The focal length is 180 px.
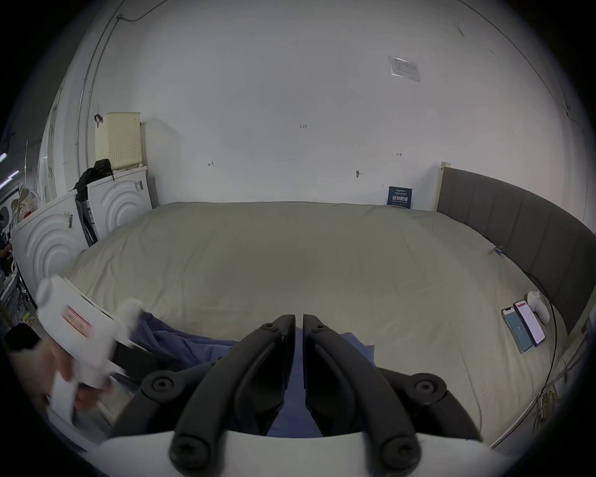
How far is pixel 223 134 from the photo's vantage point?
947 mm

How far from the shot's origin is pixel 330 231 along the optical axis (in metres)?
0.616

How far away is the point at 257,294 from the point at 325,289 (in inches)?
5.58

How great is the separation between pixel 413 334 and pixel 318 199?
0.945 m

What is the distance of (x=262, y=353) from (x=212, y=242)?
55.4cm

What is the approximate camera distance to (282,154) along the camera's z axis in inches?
38.79

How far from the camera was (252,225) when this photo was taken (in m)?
0.680

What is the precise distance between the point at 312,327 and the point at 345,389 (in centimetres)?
4.5

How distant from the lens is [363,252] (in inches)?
19.14

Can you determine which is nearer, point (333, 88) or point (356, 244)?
point (356, 244)

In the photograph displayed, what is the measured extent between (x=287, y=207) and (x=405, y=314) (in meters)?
0.740

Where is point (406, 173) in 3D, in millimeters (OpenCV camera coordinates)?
(695, -422, 944)

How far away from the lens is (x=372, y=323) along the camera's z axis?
273mm

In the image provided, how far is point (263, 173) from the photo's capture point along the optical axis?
3.426 feet

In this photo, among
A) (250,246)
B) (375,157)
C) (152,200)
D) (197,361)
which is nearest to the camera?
(197,361)

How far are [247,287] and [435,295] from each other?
42.6cm

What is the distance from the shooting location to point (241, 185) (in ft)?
3.573

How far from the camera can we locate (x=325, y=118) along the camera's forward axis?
0.869 metres

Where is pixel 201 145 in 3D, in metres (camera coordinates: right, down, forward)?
(-0.666, -0.644, 0.984)

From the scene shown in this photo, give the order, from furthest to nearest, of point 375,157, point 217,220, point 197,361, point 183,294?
point 375,157
point 217,220
point 183,294
point 197,361

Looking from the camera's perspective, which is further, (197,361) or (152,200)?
(152,200)

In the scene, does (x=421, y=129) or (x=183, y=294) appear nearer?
(x=183, y=294)

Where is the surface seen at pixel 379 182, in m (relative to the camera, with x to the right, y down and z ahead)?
(0.508, -0.352, 0.997)
